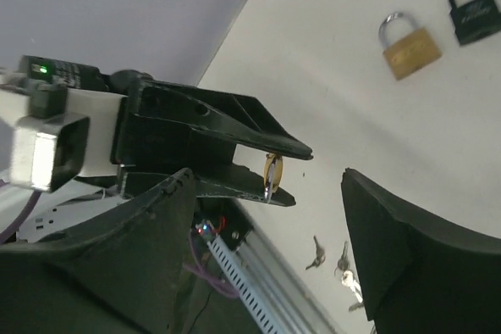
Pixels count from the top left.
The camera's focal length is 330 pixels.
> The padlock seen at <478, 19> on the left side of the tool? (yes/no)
no
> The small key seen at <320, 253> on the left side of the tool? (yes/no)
no
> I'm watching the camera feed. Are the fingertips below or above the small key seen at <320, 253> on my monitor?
In the 2D image, the fingertips are above the small key seen at <320, 253>.
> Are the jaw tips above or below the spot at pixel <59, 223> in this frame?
In the frame, the jaw tips are above the spot at pixel <59, 223>.
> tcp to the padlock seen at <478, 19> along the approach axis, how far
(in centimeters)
Around 29.8 cm forward.
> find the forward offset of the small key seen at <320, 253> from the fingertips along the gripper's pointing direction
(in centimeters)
Roughly 10.6 cm.
